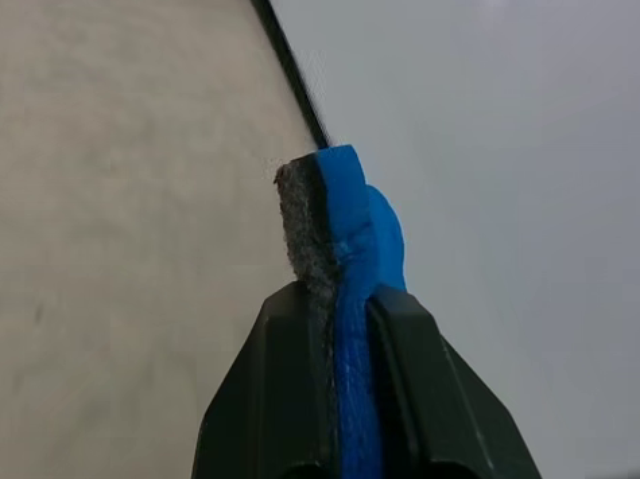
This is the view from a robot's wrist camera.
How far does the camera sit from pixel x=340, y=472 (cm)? ~6.7 cm
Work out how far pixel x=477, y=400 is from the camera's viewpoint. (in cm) ~6.8 cm
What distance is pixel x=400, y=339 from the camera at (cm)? ~7.2 cm
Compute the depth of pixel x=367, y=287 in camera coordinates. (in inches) ~3.3 in
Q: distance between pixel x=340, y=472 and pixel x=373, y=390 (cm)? ~1.2 cm
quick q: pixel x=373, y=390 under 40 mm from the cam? Nope
